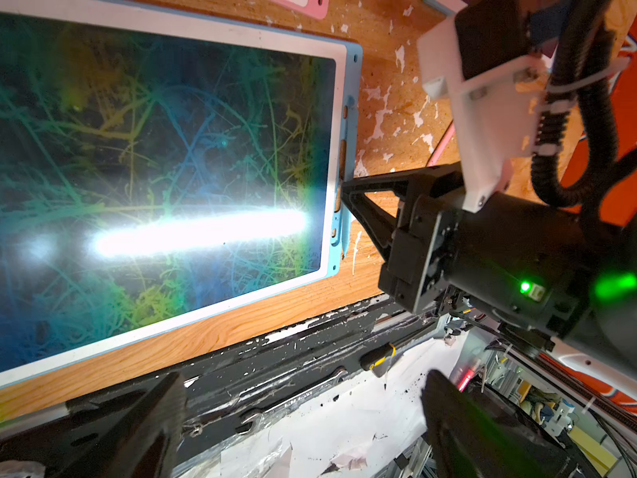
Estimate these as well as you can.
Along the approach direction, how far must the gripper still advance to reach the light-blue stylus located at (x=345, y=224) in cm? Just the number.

17.6

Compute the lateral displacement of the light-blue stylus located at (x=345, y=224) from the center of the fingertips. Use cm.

right 4.1

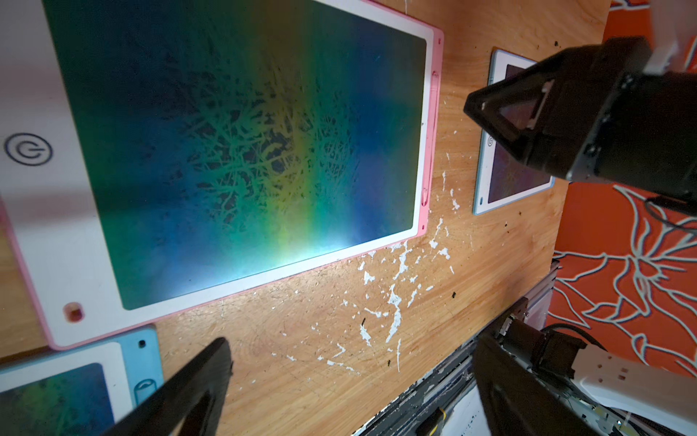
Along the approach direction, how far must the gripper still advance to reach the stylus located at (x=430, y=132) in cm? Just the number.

19.4

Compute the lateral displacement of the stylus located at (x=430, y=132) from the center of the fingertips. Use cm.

right 8.1

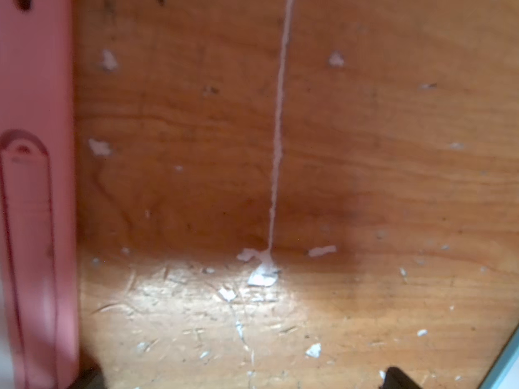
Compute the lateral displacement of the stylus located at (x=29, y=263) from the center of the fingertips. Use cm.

left 5.5

